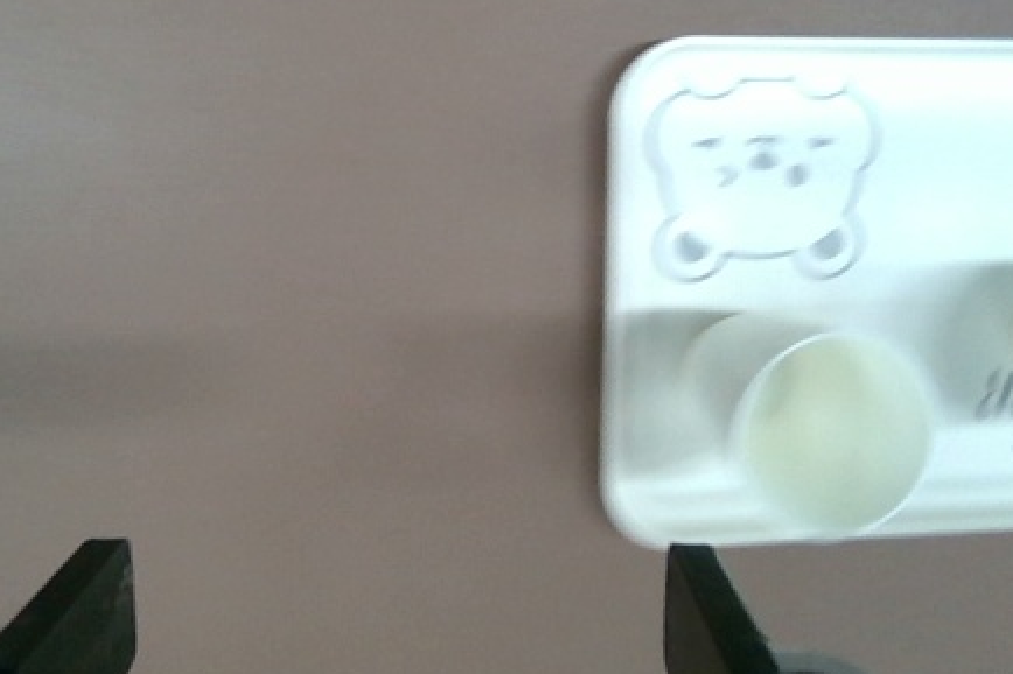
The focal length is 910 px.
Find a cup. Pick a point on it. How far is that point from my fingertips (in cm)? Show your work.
Where the fingertips would meet: at (398, 592), depth ≈ 16.4 cm
Cup: at (825, 413), depth ≈ 40.0 cm
Forward = object depth - fingertip depth = 40.0 - 16.4 = 23.6 cm
Right of the fingertips ≈ 17.4 cm
Down from the fingertips ≈ 1.0 cm
Straight-line distance = √(forward² + right² + down²) = √(23.6² + 17.4² + 1.0²) = 29.3 cm
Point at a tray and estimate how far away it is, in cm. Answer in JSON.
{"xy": [860, 183], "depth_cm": 39.5}
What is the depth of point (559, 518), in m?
0.402
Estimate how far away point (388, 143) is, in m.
0.374
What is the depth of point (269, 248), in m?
0.375
